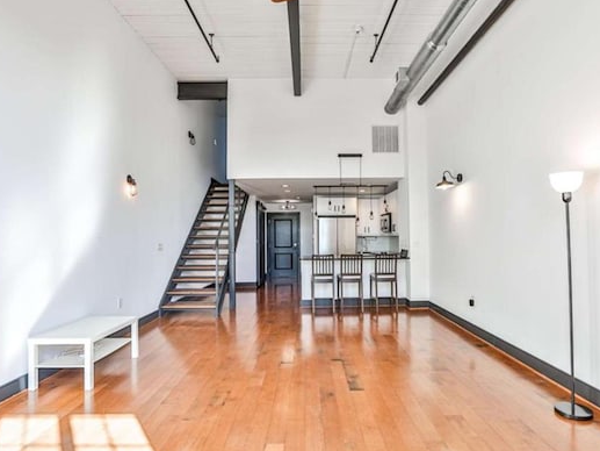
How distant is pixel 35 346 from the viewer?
328 cm

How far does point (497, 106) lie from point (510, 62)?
0.45m

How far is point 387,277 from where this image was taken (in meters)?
6.47

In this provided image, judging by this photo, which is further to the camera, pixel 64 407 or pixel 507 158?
pixel 507 158

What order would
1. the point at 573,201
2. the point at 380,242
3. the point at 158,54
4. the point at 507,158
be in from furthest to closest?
1. the point at 380,242
2. the point at 158,54
3. the point at 507,158
4. the point at 573,201

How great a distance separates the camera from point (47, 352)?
142 inches

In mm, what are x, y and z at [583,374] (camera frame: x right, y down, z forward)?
(2135, 1123, 2801)

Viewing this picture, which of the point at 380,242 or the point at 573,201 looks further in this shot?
the point at 380,242

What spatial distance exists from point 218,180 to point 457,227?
634 centimetres

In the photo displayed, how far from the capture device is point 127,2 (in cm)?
465

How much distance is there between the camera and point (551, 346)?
10.3ft

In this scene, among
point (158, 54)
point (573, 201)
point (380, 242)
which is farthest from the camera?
point (380, 242)

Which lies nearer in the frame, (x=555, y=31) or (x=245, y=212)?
(x=555, y=31)

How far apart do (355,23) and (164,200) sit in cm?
392

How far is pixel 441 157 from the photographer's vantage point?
5781mm

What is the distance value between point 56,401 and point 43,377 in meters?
0.59

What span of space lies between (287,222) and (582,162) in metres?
8.72

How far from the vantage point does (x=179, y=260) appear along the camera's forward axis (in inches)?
276

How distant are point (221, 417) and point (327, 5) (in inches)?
174

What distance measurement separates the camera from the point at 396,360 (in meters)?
3.83

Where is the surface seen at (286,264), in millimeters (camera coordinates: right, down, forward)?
(-388, 1127, 11204)

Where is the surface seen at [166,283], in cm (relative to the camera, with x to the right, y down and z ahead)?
(-218, 94, 642)

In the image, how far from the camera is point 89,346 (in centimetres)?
331
